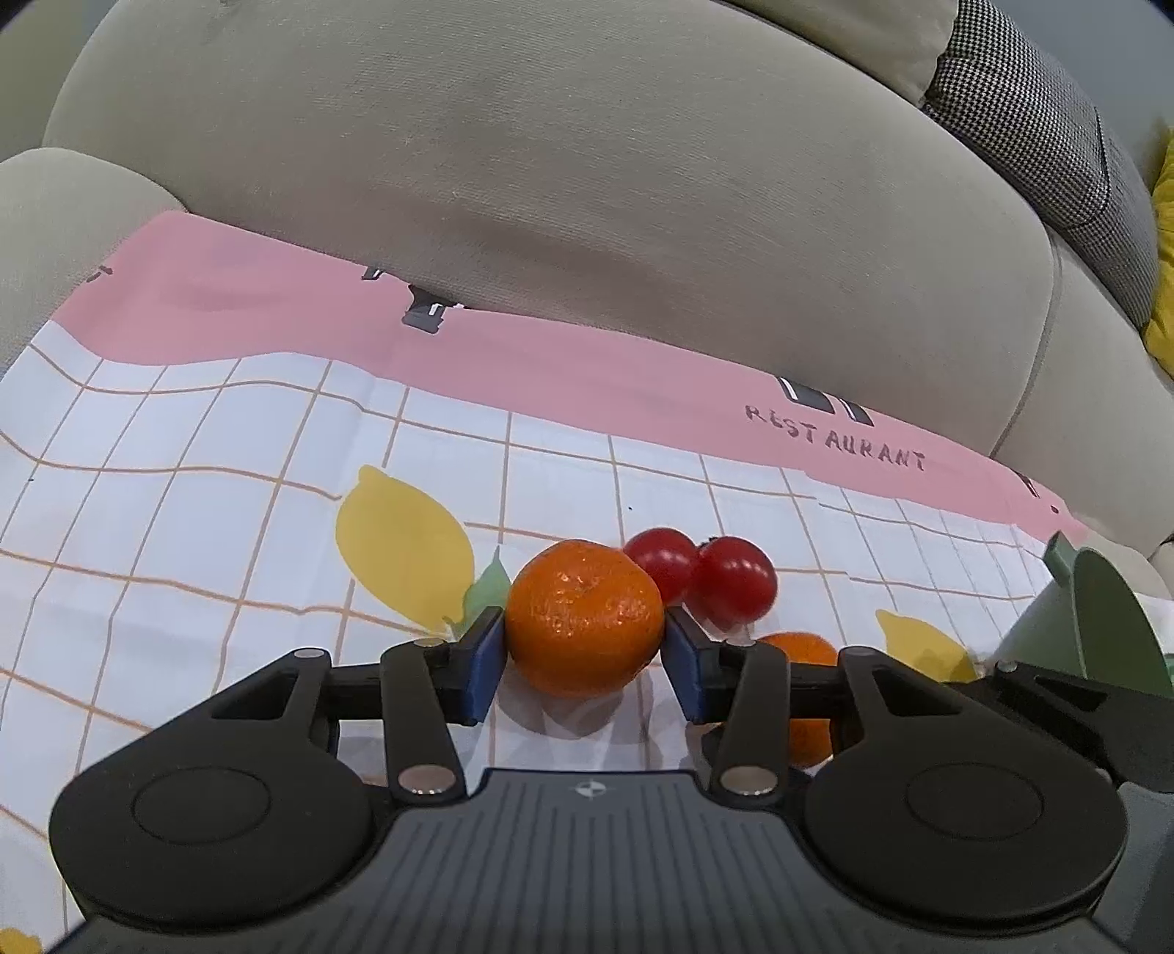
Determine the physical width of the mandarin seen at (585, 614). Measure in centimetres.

4.0 cm

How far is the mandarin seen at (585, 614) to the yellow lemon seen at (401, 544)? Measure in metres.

0.084 m

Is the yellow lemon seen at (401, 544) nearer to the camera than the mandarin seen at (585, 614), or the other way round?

the mandarin

